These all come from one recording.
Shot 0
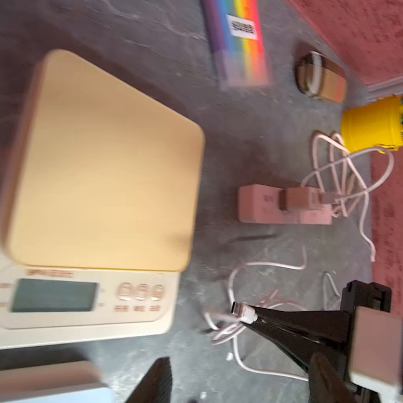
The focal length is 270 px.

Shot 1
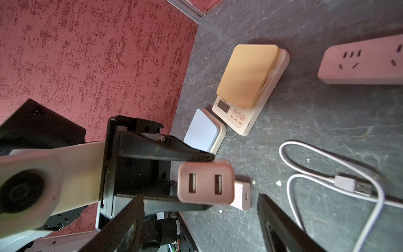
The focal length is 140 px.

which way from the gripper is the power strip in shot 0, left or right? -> right
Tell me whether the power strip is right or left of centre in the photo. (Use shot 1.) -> right
